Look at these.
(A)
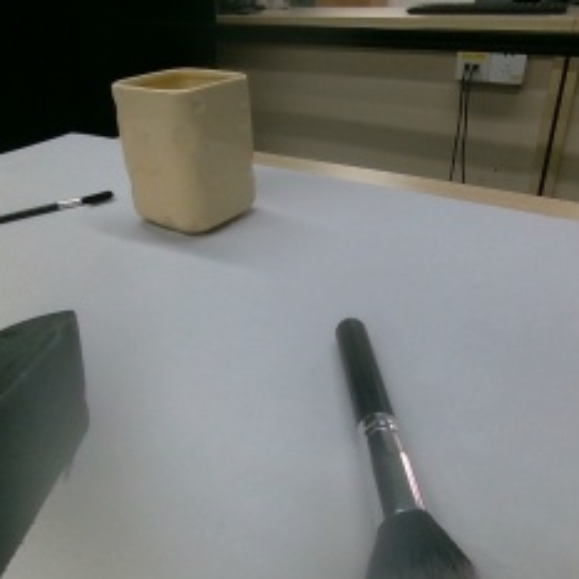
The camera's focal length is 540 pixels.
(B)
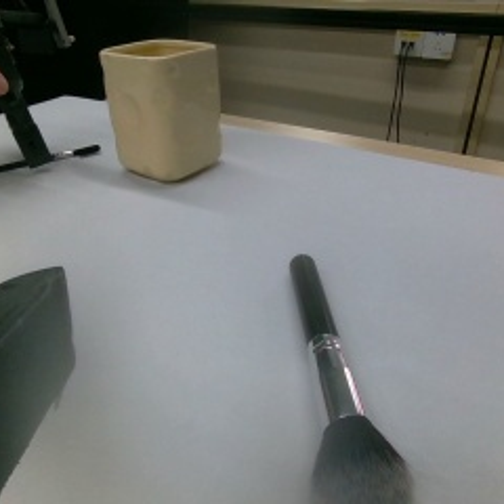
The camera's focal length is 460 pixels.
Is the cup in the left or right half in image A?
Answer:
left
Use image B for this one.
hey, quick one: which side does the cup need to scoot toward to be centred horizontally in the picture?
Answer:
right
